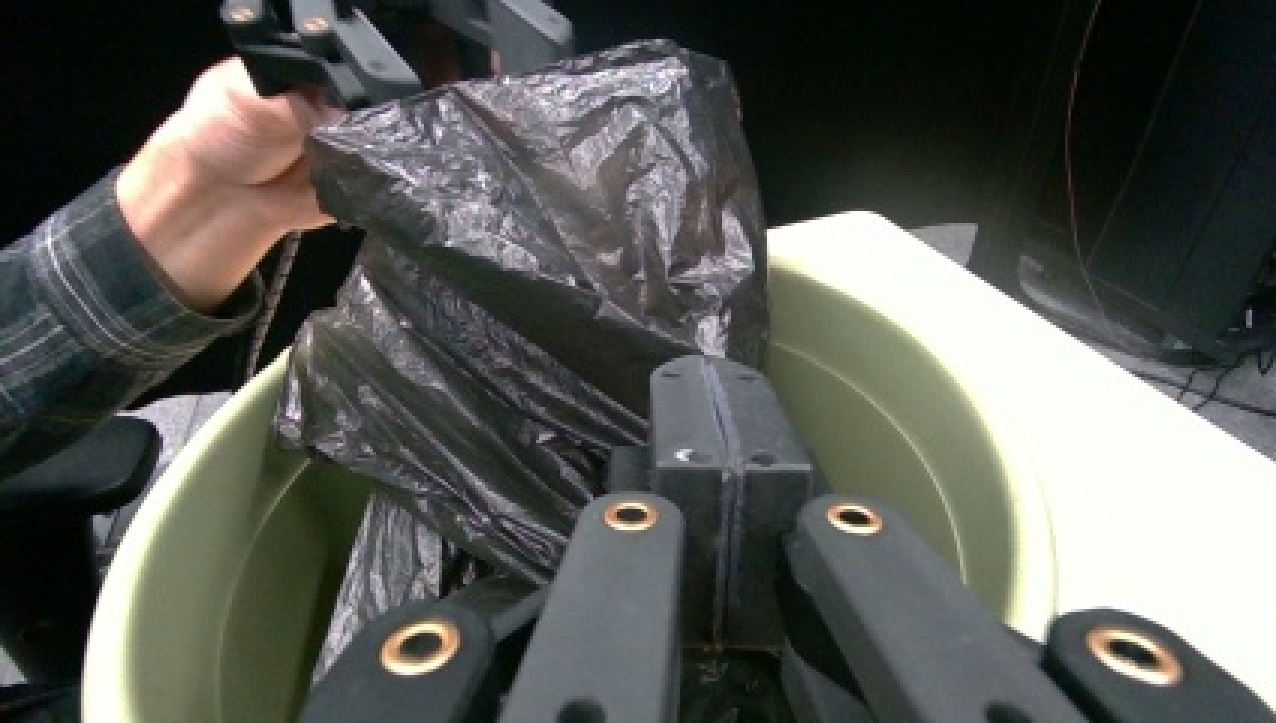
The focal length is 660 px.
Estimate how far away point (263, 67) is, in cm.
18.9
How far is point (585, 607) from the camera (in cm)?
5.7
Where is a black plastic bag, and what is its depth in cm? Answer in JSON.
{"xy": [546, 188], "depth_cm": 15.7}
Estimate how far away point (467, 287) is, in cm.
14.7
